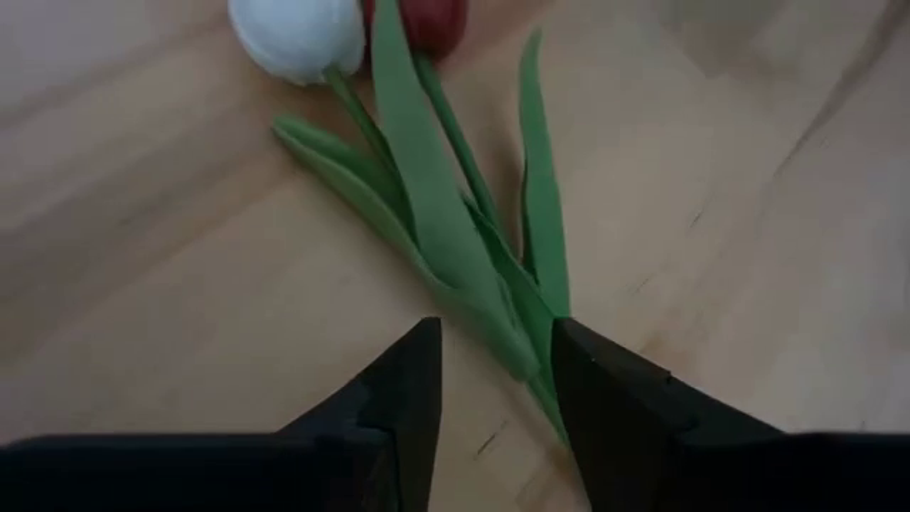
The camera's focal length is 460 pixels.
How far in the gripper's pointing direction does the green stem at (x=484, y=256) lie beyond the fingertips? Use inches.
About 0.8 inches
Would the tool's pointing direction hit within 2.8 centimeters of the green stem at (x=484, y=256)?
Yes
